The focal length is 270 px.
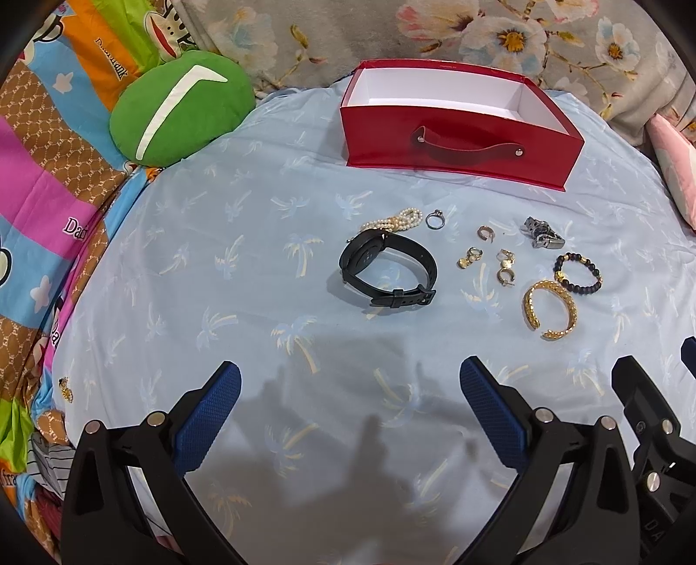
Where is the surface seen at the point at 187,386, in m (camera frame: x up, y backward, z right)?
(-0.097, -0.204, -0.150)

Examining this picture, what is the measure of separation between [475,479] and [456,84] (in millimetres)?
587

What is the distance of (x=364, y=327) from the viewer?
0.220 metres

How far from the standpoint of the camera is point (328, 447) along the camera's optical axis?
17.2 cm

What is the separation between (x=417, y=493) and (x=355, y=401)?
8.8 cm

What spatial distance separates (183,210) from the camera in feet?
1.154

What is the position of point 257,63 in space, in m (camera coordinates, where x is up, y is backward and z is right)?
(0.541, -0.470, -0.223)

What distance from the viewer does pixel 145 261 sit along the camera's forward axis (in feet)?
0.994

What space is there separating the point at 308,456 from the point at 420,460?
83 mm

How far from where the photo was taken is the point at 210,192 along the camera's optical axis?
36.4 cm

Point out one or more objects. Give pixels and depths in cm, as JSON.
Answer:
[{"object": "bed", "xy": [218, 304], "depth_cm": 25.0}]

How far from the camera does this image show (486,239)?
0.250 meters

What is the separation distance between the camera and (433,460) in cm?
15.5

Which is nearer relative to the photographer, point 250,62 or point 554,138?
point 554,138

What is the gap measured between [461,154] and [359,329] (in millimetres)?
219

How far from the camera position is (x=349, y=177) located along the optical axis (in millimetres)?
322

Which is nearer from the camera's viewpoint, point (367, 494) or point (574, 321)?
point (367, 494)

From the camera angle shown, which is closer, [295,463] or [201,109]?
[295,463]
